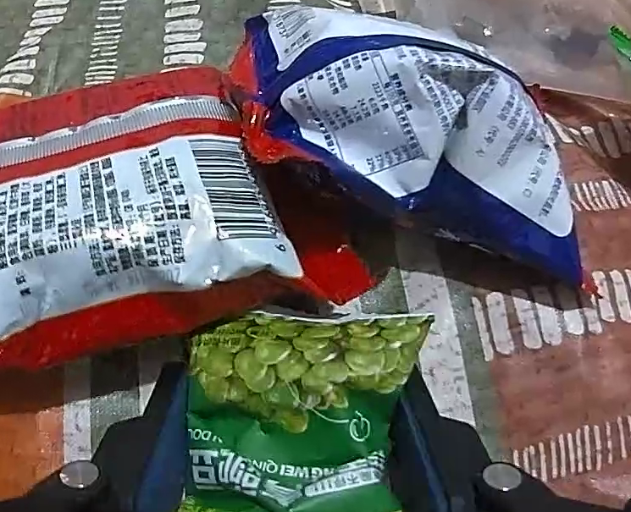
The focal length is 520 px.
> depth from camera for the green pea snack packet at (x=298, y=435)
9.7 centimeters
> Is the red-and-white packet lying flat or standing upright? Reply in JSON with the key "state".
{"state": "lying flat"}
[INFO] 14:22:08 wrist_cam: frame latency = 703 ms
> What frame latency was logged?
703 ms
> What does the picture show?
A gripper's jaws are around a green snack packet, with a red-and-white packet and a blue-and-white packet lying nearby on a patterned cloth.
